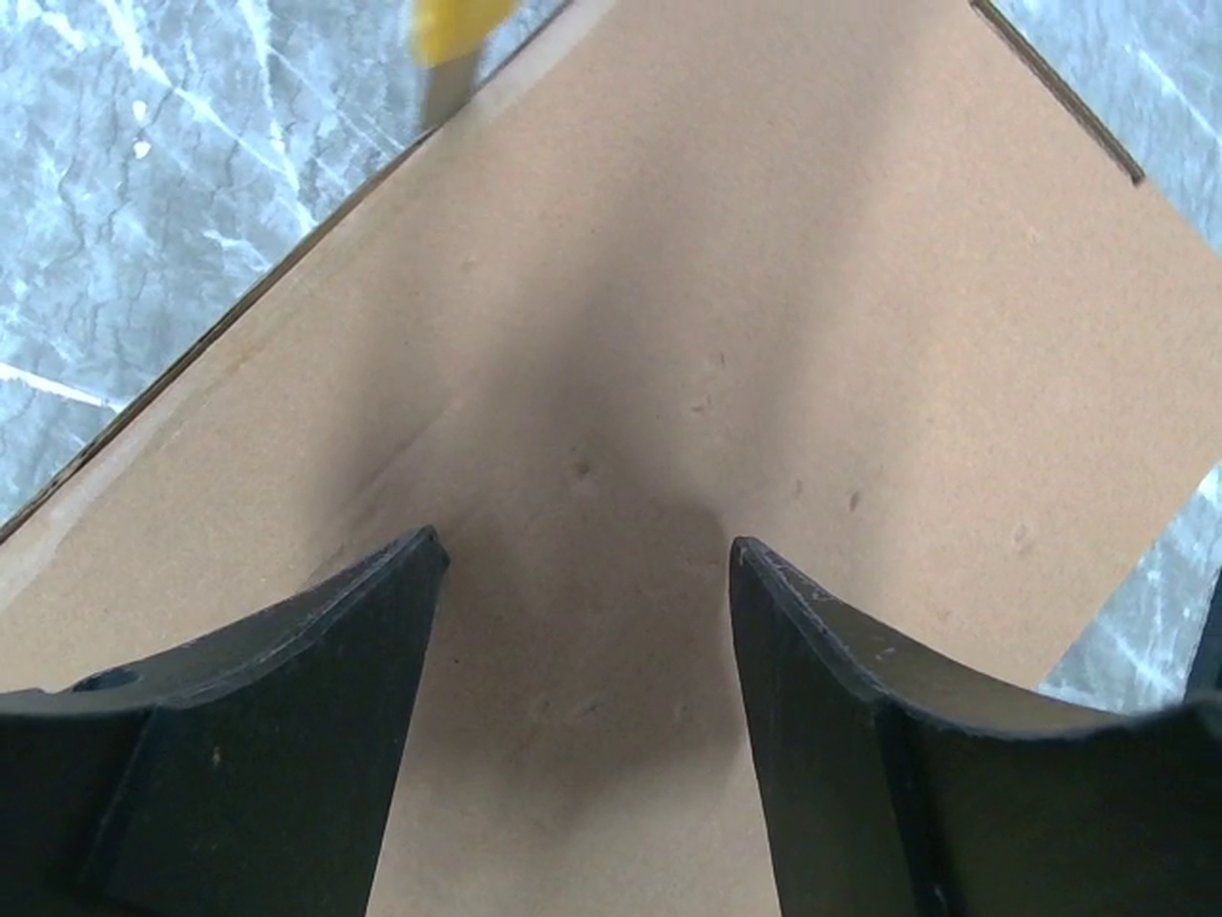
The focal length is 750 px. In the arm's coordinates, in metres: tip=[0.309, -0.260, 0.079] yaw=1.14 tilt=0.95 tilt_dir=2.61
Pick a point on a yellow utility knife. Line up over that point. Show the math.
Yellow utility knife: at (451, 29)
Going straight down, the gripper lands at: (576, 550)
Error right in the image ≈ -0.025 m
Error up in the image ≈ 0.082 m
Image right, in the arm's axes = (cos(yaw), sin(yaw)) = (cos(1.14), sin(1.14)) = (0.418, 0.909)
Image up, in the arm's axes = (-sin(yaw), cos(yaw)) = (-0.909, 0.418)
Move = error right × image right + error up × image up = -0.025 × (0.418, 0.909) + 0.082 × (-0.909, 0.418) = (-0.085, 0.012) m
Goal = tip + move = (0.309, -0.260) + (-0.085, 0.012) = (0.224, -0.248) m
Distance to move = √((-0.085)² + 0.012²) = 0.086 m
Lined up before moving (within 0.02 m)? 0.086 ≥ 0.02, so no
